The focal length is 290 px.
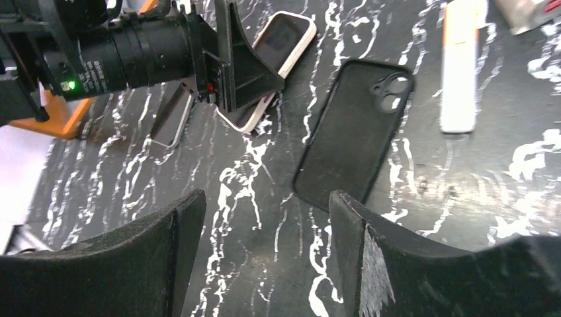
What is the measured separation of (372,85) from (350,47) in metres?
0.057

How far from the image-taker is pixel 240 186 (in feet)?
1.108

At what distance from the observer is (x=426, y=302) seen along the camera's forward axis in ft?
0.188

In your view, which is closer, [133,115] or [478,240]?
[478,240]

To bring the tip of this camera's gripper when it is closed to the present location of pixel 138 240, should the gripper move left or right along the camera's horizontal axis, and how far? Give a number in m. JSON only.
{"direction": "left", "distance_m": 0.032}

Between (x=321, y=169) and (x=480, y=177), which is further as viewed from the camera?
(x=321, y=169)

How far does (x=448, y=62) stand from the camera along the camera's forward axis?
0.781 ft

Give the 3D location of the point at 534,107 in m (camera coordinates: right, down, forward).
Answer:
(0.188, -0.040, 0.210)

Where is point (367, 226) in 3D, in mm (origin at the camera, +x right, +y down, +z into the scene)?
(27, 21, 90)

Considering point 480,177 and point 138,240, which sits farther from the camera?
point 480,177

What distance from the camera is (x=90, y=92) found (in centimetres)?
22.9

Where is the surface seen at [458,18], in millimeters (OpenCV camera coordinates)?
(148, -119, 236)

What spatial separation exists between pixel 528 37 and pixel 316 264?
256 mm

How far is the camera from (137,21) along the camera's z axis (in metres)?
0.236

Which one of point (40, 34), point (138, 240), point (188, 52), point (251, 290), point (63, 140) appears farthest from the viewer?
point (63, 140)

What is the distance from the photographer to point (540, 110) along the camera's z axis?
20.8cm

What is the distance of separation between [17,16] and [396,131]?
29.3cm

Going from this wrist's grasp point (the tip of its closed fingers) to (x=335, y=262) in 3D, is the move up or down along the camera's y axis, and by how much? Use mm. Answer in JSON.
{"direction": "down", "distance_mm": 74}

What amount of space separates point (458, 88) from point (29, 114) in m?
0.329

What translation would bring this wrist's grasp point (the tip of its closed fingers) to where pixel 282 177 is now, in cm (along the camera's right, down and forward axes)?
(0.9, 0.0, 16.1)

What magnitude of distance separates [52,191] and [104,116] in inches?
8.37

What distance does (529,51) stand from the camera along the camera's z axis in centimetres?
21.9

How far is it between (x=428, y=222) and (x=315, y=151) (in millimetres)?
121

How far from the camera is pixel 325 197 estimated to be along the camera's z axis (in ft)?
0.908

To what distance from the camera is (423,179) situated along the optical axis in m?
0.238

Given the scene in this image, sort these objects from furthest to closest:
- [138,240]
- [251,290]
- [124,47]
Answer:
1. [251,290]
2. [124,47]
3. [138,240]

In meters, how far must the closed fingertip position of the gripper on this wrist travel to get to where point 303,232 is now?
0.148
